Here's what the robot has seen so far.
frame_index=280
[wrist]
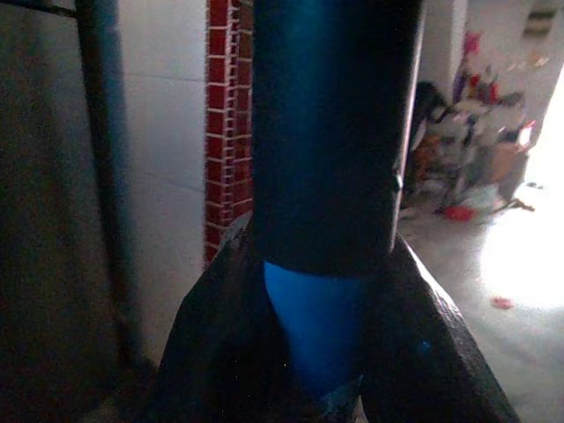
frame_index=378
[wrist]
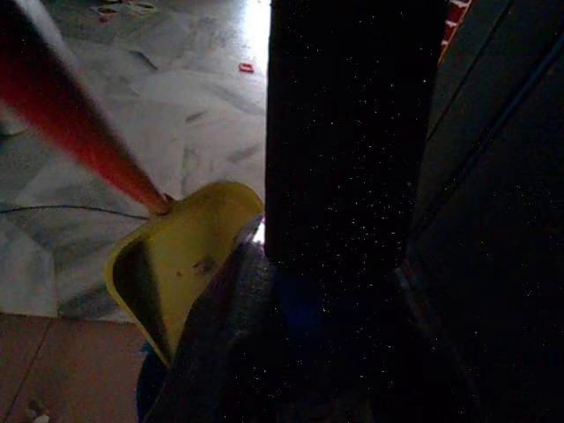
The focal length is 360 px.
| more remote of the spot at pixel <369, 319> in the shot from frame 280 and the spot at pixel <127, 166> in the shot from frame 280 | the spot at pixel <127, 166> in the shot from frame 280 |
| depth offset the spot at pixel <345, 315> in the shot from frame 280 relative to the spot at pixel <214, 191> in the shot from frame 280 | -69.6 cm |
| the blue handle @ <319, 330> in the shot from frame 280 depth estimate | 6.3 cm |
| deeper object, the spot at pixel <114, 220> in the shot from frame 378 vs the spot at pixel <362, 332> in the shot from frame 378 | the spot at pixel <114, 220> in the shot from frame 378 |
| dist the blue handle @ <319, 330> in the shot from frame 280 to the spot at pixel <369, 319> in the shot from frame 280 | 0.9 cm |
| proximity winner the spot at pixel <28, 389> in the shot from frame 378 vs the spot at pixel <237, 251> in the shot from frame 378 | the spot at pixel <237, 251> in the shot from frame 378 |
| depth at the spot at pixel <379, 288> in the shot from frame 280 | 6.4 cm |
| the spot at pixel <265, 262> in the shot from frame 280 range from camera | 6.3 cm |
